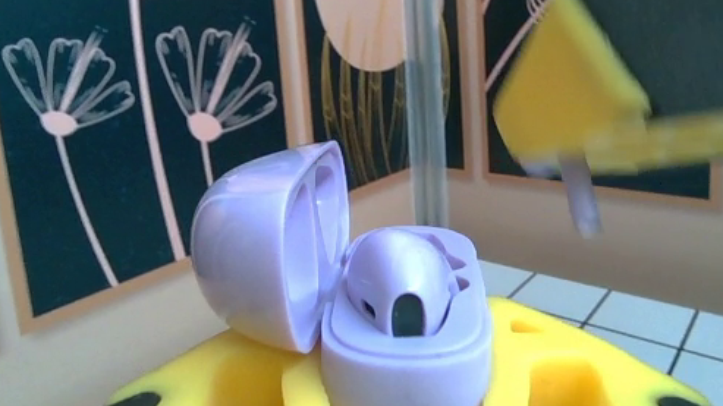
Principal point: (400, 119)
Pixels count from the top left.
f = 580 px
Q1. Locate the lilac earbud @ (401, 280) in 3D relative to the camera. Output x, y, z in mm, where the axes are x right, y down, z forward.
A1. 0, 18, 65

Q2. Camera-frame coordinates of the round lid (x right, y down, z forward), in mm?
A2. -14, 12, 64

